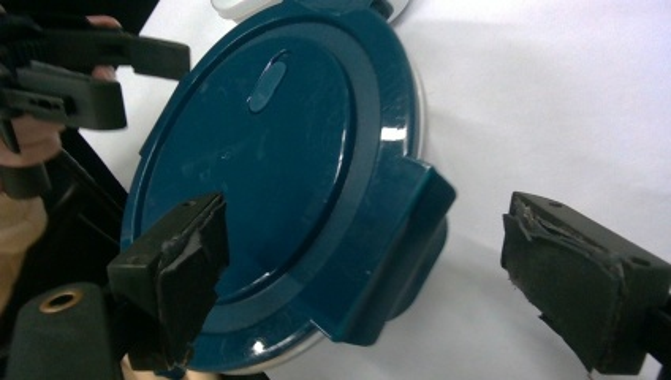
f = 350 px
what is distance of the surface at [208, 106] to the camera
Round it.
About 15 cm.
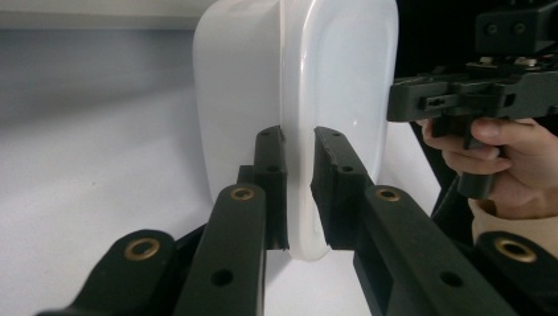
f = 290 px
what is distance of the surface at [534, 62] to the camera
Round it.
About 21 cm.
